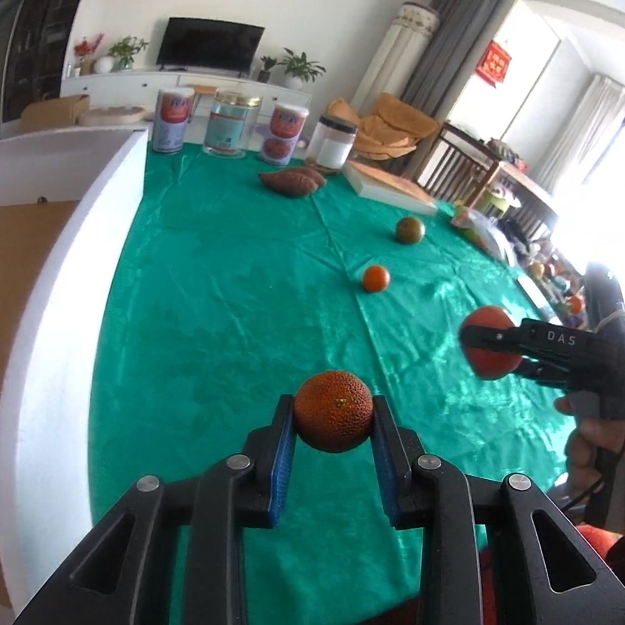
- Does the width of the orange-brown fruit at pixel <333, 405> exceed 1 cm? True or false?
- True.
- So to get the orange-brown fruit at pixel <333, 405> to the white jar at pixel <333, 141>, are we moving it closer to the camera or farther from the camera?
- Farther.
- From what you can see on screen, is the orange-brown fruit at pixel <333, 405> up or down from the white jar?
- Down.
